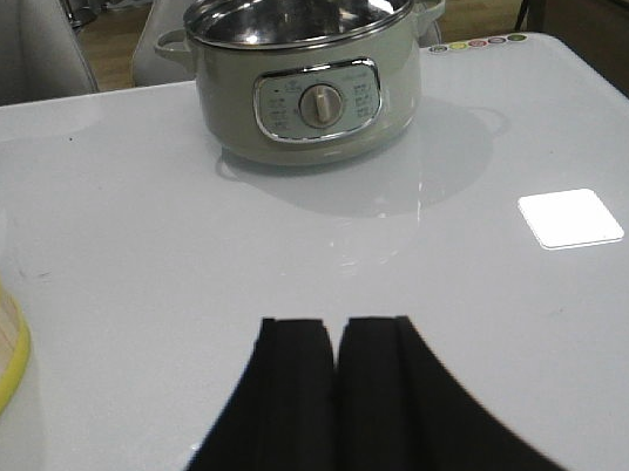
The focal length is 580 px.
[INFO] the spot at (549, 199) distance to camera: 51.5 centimeters
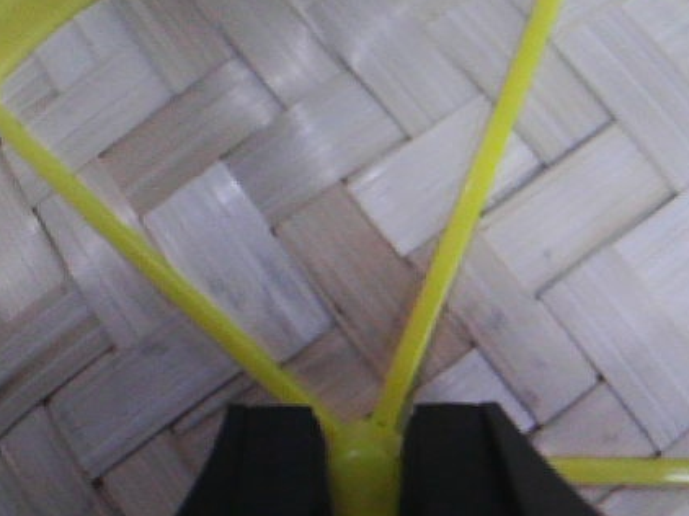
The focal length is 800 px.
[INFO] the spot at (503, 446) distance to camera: 9.9 centimeters
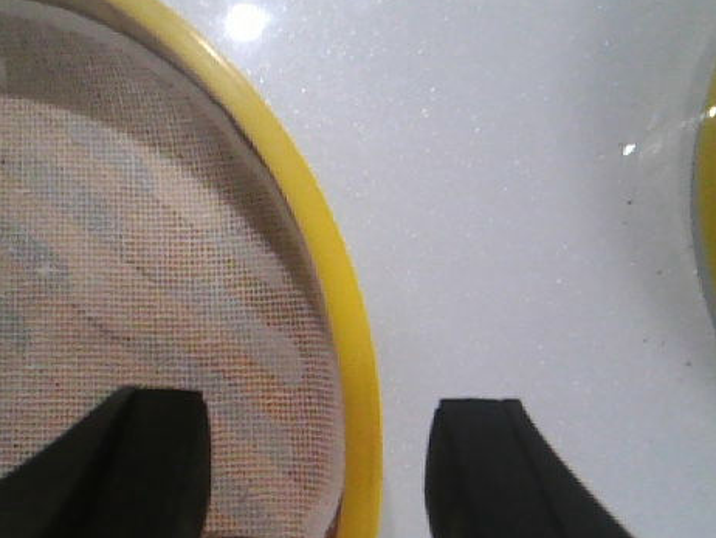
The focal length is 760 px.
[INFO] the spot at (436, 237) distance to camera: 21.2 centimeters
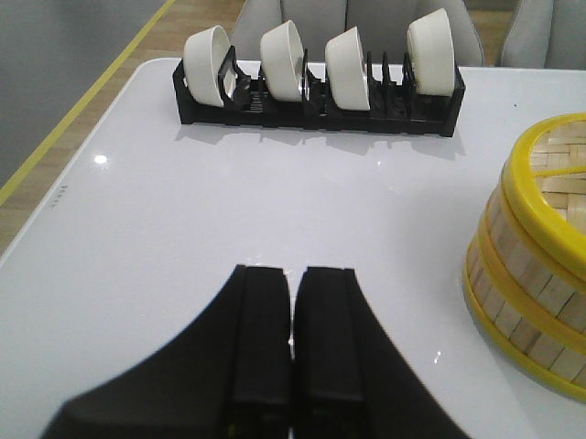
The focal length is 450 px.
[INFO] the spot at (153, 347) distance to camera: 40.4 centimeters
